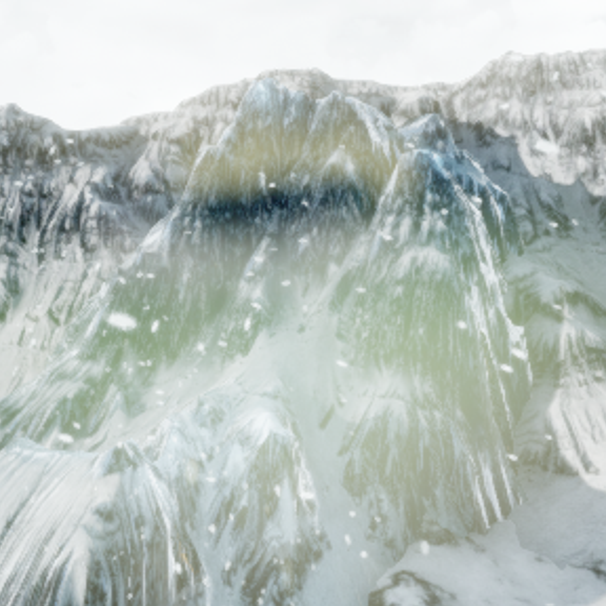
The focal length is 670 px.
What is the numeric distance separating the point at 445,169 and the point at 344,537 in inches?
222

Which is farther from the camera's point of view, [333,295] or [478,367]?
[333,295]

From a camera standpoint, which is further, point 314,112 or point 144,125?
point 144,125

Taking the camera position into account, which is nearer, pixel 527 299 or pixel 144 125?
pixel 527 299

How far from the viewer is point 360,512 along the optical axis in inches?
262

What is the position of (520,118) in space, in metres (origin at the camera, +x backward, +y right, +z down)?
(-12.46, 4.10, -3.52)

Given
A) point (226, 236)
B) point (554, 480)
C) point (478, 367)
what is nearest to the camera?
point (554, 480)

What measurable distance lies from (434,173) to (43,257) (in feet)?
23.3

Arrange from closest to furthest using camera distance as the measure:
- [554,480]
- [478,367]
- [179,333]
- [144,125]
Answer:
[554,480] → [478,367] → [179,333] → [144,125]

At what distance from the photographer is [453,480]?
7131mm

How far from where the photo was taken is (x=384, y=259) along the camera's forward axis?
9.14 m

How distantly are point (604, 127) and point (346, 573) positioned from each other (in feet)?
29.2

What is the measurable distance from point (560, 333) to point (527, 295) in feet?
2.49

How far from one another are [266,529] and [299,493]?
1.55 ft

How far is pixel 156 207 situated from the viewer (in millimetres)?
12862

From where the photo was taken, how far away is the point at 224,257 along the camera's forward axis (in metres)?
9.66

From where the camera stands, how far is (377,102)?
14.5m

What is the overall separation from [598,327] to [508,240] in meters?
1.94

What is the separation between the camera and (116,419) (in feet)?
25.8

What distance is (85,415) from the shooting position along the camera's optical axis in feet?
26.6

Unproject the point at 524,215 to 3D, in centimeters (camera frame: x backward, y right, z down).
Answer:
(-1075, 352, -144)

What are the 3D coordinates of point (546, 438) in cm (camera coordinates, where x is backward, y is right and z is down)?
(-780, 266, 142)

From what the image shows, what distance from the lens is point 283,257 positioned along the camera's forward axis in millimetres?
9668
